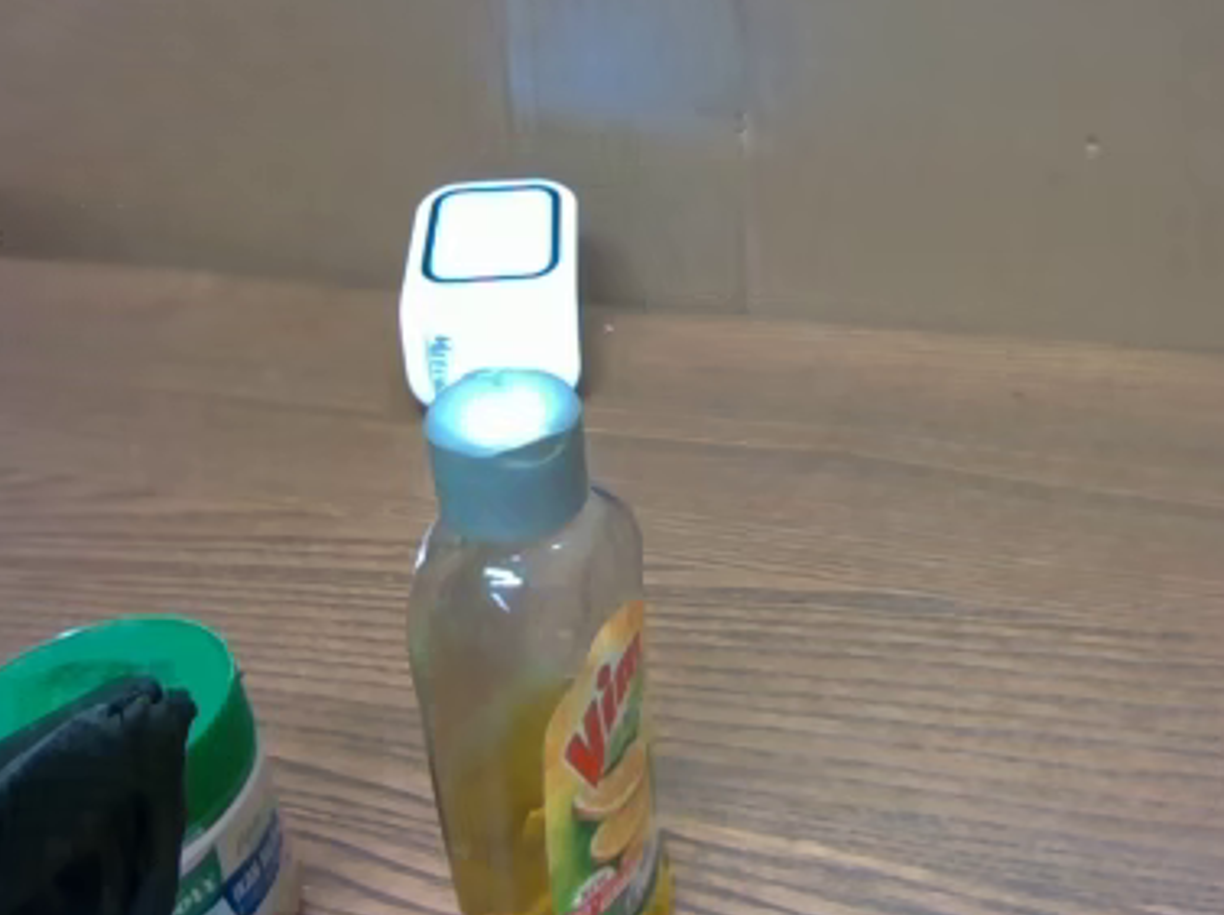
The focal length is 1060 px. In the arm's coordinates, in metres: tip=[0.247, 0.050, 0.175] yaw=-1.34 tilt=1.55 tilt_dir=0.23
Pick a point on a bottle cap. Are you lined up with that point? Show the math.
Bottle cap: at (504, 420)
Where the gripper would land if it went straight down: below the picture
Gap right in the picture ~ -0.046 m
Gap up in the picture ~ 0.108 m
Picture right, in the arm's axes = (cos(yaw), sin(yaw)) = (cos(-1.34), sin(-1.34)) = (0.229, -0.973)
Picture up, in the arm's axes = (-sin(yaw), cos(yaw)) = (0.973, 0.229)
Move = gap right * picture right + gap up * picture up = -0.046 * (0.229, -0.973) + 0.108 * (0.973, 0.229) = (0.095, 0.069) m
Target = tip + move = (0.247, 0.050) + (0.095, 0.069) = (0.342, 0.119) m
Distance to move = sqrt(0.095**2 + 0.069**2) = 0.117 m
Lined up (within 0.02 m)? 0.117 >= 0.02, so no
